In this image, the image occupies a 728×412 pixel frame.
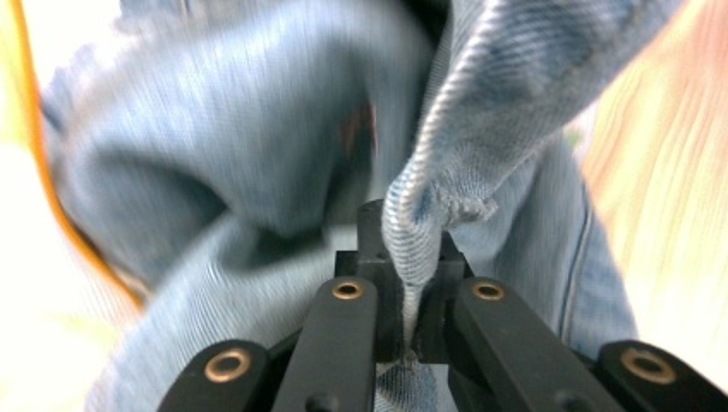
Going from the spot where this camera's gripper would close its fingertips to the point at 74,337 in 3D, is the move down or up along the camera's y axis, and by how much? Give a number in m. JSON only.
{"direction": "down", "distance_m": 0.050}

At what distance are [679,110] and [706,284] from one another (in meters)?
0.10

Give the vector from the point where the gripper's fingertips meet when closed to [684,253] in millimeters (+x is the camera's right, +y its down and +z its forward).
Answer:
(135, 14, 53)

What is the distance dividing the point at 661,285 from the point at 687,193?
5.4 cm

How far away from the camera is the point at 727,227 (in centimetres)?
17.1

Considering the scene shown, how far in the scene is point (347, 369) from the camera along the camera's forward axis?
5.4 centimetres

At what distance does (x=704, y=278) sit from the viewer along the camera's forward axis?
0.528 ft

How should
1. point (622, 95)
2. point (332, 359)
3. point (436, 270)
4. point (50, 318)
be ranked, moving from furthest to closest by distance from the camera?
point (622, 95) > point (50, 318) > point (436, 270) > point (332, 359)

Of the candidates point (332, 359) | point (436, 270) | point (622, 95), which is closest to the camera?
point (332, 359)

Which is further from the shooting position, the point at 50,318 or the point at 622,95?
the point at 622,95

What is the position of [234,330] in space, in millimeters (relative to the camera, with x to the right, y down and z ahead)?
(-33, 32, 95)

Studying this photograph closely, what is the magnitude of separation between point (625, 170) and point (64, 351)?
0.905 feet

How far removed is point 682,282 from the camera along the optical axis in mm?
161

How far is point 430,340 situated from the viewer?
0.08 m

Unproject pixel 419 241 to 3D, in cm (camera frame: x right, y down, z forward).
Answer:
(1.1, 0.7, 7.6)

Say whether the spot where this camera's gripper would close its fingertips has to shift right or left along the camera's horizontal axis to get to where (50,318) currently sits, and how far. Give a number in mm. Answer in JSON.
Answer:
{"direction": "left", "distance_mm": 150}

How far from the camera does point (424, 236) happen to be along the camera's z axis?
0.250 feet

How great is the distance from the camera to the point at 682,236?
171 millimetres

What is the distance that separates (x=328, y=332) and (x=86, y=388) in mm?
147

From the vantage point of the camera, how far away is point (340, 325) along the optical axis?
64 mm

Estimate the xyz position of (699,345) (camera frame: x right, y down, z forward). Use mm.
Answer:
(134, 56, 149)

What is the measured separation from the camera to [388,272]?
81 mm

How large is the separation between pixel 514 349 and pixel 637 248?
150 mm

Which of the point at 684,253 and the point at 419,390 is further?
the point at 684,253

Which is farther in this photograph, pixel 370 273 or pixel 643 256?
pixel 643 256

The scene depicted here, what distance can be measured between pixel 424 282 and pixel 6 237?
21.1cm

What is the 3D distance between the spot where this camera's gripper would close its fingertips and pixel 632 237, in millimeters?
129
